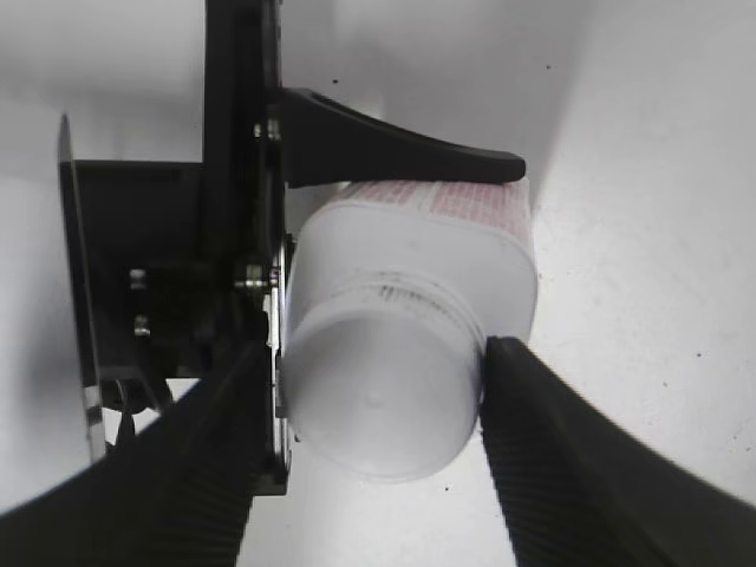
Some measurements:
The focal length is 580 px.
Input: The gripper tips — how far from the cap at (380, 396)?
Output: The fingertips are 0.010 m from the cap at (380, 396).
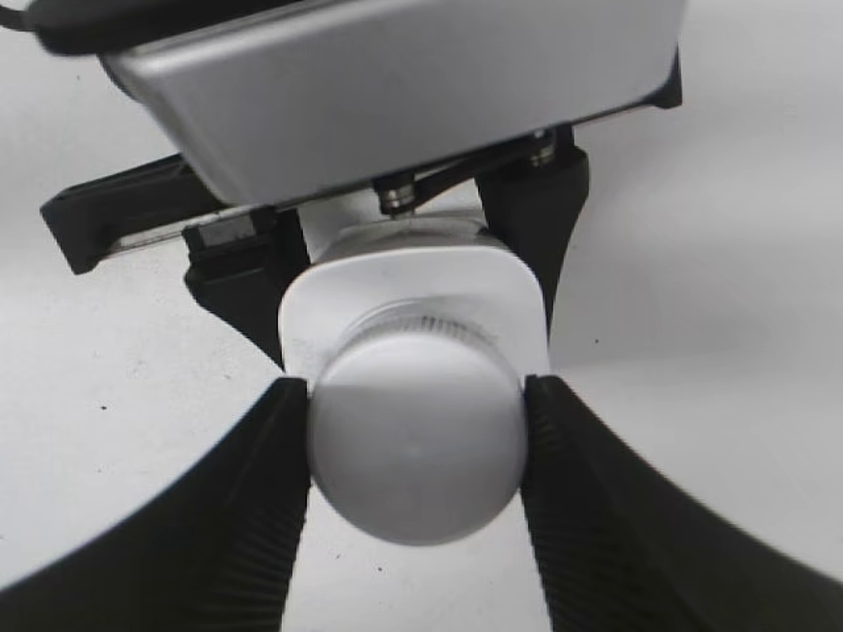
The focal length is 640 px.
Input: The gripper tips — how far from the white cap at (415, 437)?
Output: The fingertips are 0.010 m from the white cap at (415, 437).
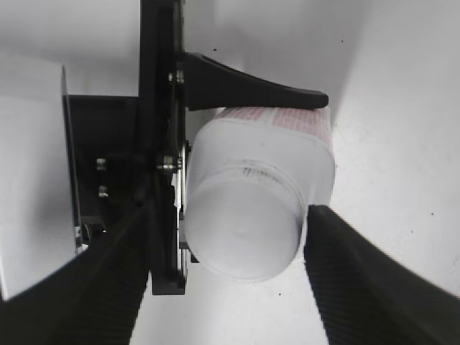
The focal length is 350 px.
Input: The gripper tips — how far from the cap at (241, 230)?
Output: The fingertips are 0.011 m from the cap at (241, 230).
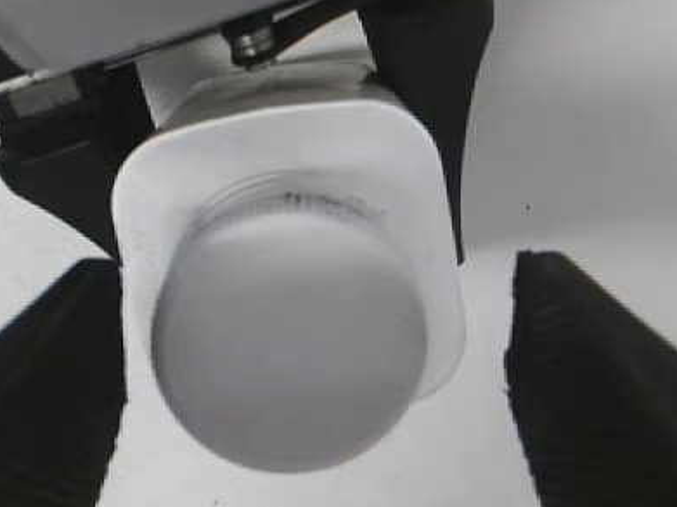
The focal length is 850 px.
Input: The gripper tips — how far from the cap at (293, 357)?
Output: The fingertips are 0.006 m from the cap at (293, 357).
